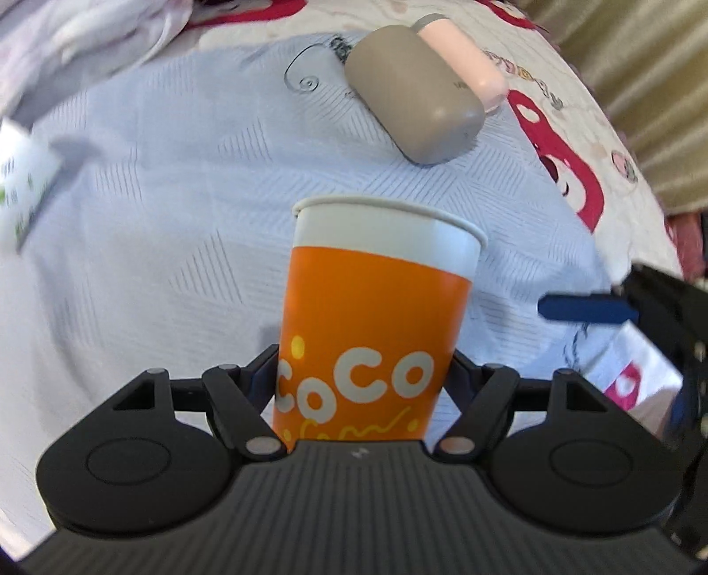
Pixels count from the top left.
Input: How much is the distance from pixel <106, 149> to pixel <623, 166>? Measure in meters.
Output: 0.735
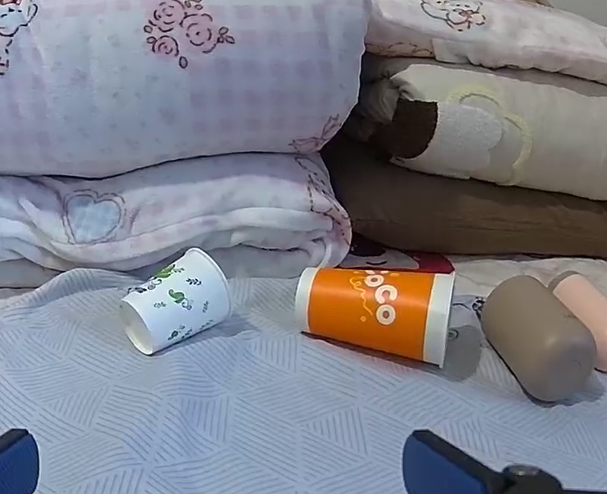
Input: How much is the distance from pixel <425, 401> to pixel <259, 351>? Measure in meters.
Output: 0.147
